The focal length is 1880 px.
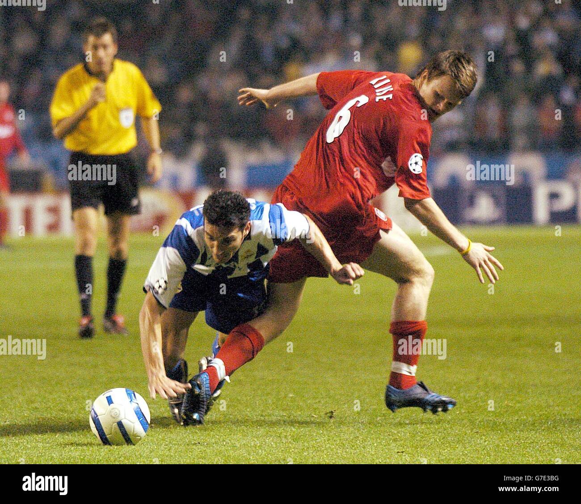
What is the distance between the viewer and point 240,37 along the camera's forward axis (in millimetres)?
35219

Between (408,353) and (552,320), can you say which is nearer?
(408,353)

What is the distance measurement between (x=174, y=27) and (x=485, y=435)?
2975 cm

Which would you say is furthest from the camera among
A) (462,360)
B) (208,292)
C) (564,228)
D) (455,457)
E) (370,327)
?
(564,228)

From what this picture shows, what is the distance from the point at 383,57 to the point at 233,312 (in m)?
25.0

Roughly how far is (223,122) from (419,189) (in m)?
24.3

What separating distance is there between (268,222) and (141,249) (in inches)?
694

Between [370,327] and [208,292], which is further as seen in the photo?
[370,327]

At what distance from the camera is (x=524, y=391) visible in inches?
375

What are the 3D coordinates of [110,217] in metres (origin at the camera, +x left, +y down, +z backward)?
(1.27, -0.25, -13.27)

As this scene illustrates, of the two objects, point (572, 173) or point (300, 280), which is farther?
point (572, 173)

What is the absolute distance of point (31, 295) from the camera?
17516 mm

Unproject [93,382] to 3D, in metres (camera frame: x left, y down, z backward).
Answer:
(1.05, 0.70, -10.05)

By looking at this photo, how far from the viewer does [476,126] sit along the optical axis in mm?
31266

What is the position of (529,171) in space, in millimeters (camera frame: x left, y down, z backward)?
(-3674, -1230, -28875)

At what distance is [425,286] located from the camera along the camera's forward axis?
8.77 m

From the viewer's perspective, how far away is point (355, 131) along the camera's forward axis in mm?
8664

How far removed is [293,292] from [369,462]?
203 cm

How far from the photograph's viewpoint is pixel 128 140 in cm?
1359

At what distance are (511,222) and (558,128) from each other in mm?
2581

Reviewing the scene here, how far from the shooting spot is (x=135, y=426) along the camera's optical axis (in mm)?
7371

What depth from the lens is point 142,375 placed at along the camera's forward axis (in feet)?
34.0

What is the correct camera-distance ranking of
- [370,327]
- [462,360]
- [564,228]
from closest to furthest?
[462,360], [370,327], [564,228]
